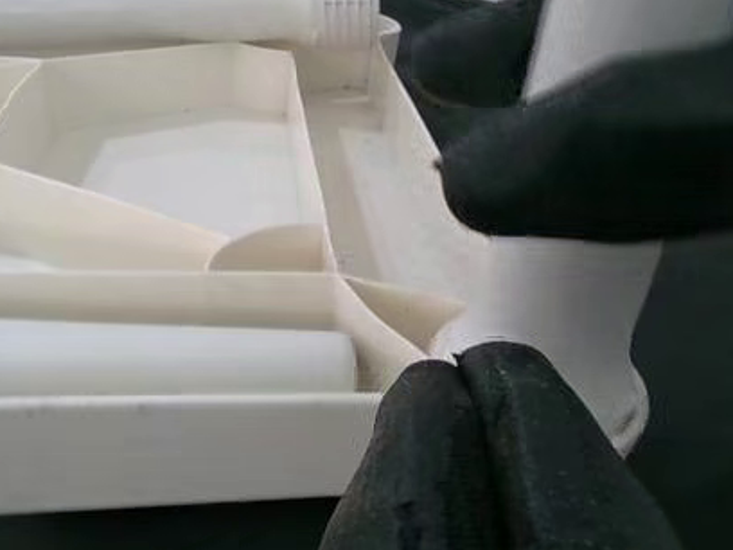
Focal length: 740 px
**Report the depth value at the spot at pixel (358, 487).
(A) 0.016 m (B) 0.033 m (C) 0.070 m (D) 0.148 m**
C

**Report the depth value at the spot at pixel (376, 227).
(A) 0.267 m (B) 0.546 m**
A

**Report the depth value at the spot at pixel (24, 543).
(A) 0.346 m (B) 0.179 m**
B

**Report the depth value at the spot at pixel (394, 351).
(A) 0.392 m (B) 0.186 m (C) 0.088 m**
B

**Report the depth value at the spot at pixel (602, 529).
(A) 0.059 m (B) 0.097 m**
A

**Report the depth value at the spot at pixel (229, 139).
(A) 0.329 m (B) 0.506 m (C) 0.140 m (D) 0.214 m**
A

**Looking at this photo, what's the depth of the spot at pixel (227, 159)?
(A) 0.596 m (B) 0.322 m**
B

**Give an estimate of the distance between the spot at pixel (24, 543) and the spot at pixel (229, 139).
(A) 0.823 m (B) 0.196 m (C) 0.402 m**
B

